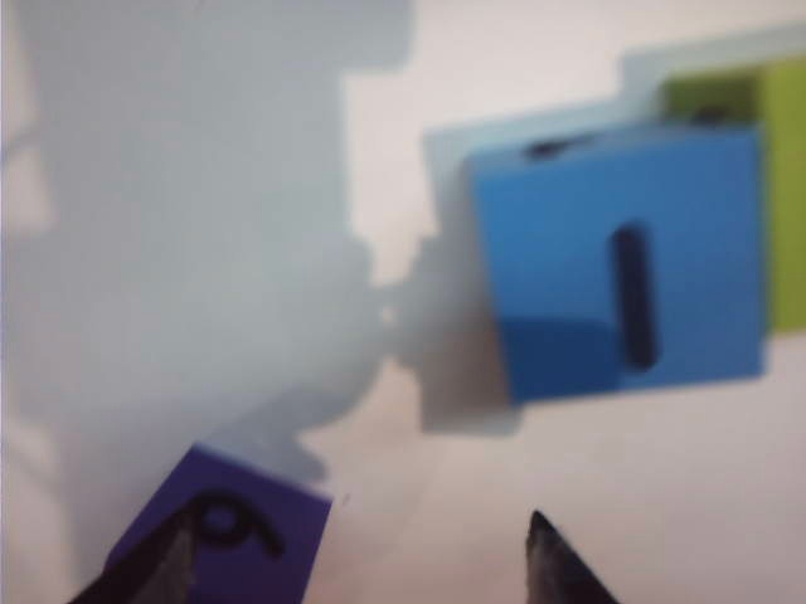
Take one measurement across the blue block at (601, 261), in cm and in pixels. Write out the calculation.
Real size: about 4.9 cm
Edge pixels: (489, 275), (761, 243)
Size in pixels = sqrt((761 - 489)^2 + (275 - 243)^2) = 274 px
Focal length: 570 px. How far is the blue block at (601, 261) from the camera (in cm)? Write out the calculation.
Distance from the camera = focal length * real size / size in pixels = 570 * 4.9 / 274 = 10.2 cm
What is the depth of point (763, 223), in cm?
10.2
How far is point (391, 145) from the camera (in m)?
0.15
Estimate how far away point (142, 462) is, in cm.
19.6
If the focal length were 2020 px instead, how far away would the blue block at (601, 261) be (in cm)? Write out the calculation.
Distance from the camera = focal length * real size / size in pixels = 2020 * 4.9 / 274 = 36.1 cm
